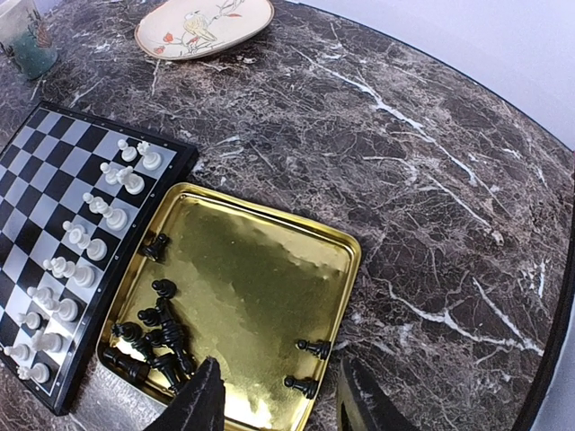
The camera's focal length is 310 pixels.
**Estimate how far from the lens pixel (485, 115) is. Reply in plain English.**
About 31.6 cm.

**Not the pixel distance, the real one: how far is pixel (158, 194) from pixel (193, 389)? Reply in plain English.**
Best guess: 21.3 cm.

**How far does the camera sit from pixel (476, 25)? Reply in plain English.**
Somewhere near 30.0 cm.

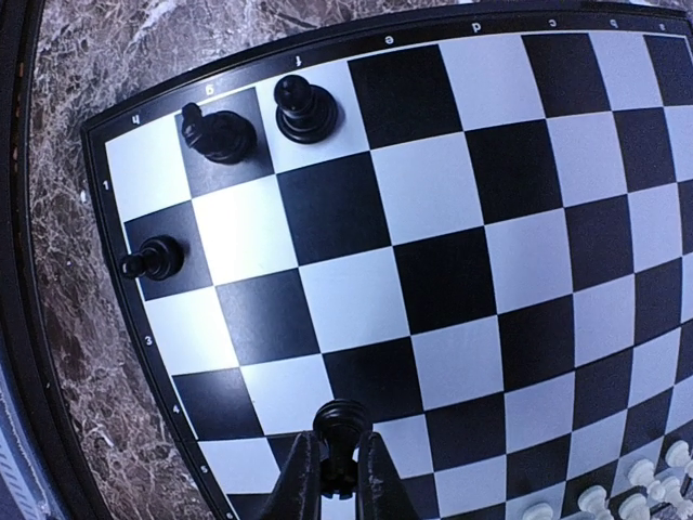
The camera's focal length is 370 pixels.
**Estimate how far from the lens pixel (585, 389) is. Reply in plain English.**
About 12.3 cm.

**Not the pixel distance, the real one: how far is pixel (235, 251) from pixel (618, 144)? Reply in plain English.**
Best guess: 14.6 cm.

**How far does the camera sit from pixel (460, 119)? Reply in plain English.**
Somewhere near 11.0 cm.

